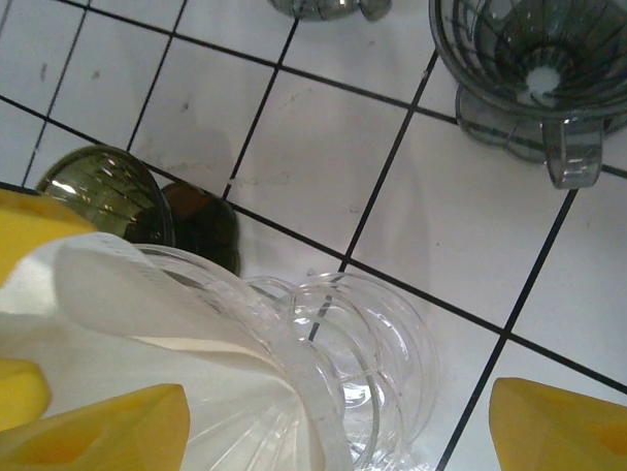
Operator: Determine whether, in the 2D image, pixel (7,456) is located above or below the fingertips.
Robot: Below.
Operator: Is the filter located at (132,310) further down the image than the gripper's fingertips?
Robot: No.
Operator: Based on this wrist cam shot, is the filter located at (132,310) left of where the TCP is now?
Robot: Yes.
